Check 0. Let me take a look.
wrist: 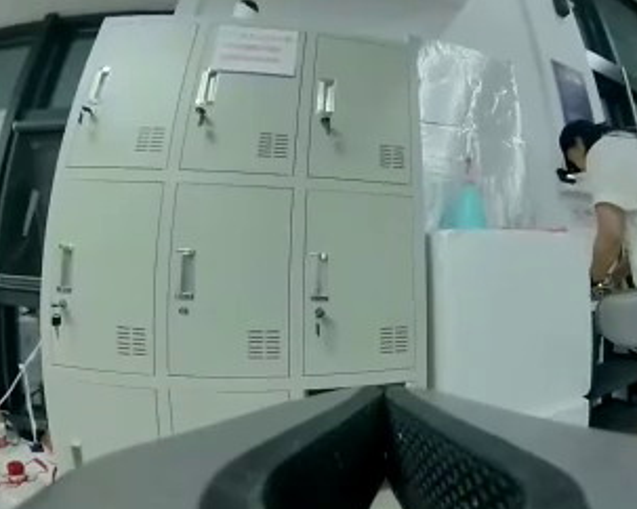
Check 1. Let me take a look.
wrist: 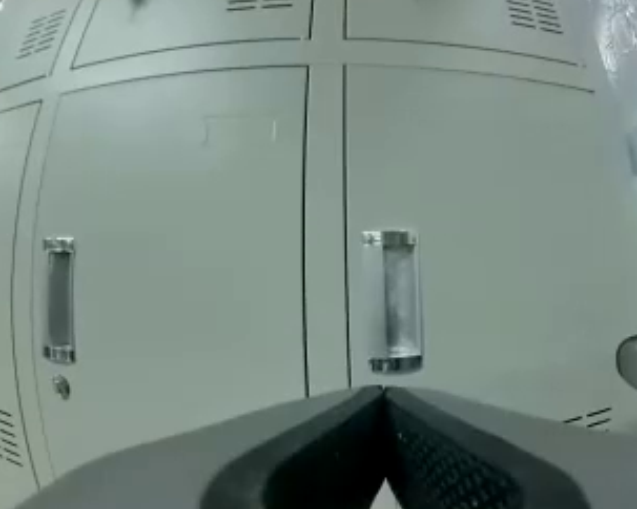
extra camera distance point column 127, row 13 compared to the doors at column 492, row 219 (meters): 0.047
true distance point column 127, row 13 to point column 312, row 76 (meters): 0.229
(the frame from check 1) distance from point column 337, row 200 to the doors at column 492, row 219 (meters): 0.125
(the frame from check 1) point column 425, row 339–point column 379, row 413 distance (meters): 0.135
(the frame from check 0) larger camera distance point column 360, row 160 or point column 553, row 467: point column 360, row 160
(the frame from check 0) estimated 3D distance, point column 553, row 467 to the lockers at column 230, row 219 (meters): 0.705
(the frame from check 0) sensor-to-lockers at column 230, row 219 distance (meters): 0.698
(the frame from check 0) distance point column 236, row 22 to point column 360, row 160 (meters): 0.518
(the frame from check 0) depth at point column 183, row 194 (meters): 0.693
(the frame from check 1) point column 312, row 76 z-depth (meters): 0.247
